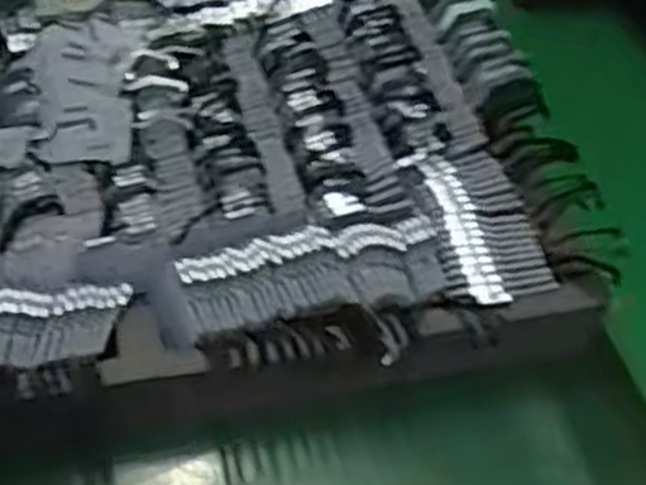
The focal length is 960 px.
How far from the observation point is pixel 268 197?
0.49m

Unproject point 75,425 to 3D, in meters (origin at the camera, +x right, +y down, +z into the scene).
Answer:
(-0.111, 0.082, 0.417)

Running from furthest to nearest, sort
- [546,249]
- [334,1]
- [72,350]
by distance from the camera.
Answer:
1. [334,1]
2. [546,249]
3. [72,350]

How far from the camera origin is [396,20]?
582 millimetres

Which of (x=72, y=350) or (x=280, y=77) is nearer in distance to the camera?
(x=72, y=350)

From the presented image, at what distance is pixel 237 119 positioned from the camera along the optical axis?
523mm

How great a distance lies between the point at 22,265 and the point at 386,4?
10.80 inches

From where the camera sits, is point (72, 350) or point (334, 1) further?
point (334, 1)

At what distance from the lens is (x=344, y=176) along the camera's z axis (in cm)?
49.5

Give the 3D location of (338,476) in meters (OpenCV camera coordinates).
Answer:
(0.007, 0.108, 0.441)

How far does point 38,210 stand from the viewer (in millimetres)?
476

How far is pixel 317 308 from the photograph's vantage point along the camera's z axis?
0.45 m

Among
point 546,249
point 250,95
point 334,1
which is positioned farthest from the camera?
point 334,1

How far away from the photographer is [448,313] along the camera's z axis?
1.482ft

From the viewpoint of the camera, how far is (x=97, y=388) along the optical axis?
0.41m

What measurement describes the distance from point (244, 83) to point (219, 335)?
167 mm

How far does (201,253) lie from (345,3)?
20.8 cm

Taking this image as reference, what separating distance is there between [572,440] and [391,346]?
0.334ft

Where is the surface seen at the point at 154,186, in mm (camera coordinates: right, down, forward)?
(-86, -29, 488)

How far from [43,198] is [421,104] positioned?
20.5cm

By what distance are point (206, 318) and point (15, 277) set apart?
0.321 feet

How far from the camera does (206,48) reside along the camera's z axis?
1.813ft

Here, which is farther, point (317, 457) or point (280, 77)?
point (280, 77)
